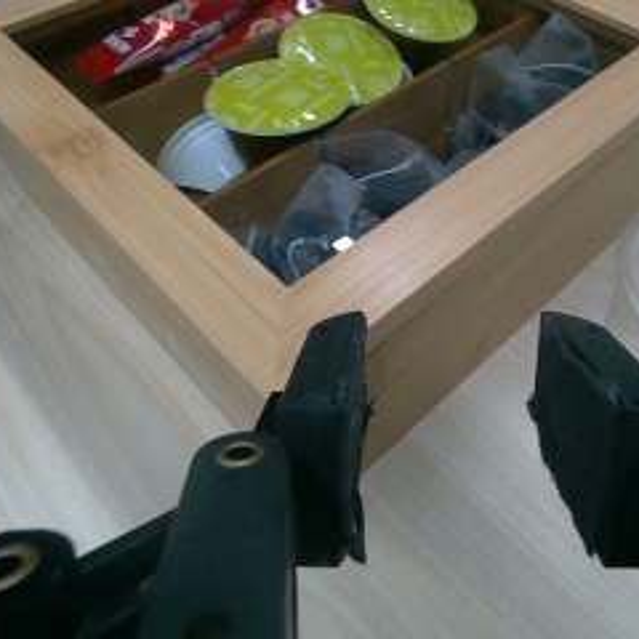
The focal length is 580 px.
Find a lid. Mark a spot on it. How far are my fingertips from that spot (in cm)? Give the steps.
Where the fingertips would meet: pixel (446, 352), depth ≈ 11.2 cm
Lid: pixel (275, 97), depth ≈ 20.8 cm
Ahead = object depth − fingertip depth = 20.8 − 11.2 = 9.6 cm
Right of the fingertips ≈ -5.4 cm
Down from the fingertips ≈ -8.6 cm
Distance = √(ahead² + right² + down²) = √(9.6² + (-5.4)² + (-8.6)²) = 14.0 cm
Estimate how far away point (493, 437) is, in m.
0.221
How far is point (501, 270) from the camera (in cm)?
19.1
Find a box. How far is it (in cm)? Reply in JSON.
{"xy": [459, 270], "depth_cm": 16.5}
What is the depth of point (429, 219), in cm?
16.6
